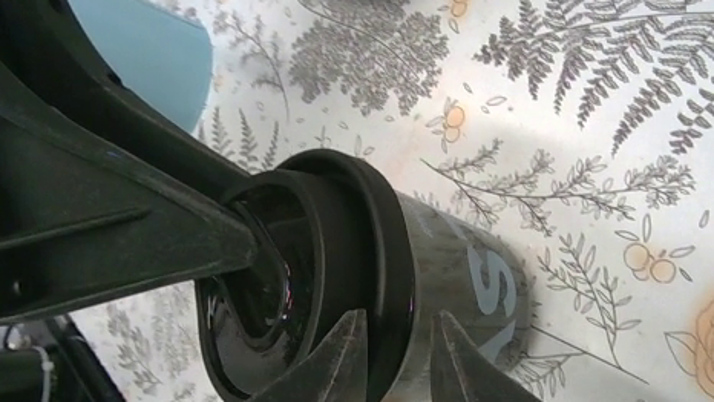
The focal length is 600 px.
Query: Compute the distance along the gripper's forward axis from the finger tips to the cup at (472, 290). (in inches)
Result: About 1.2 inches.
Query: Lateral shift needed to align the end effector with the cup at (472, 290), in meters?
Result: Right: 0.023 meters.
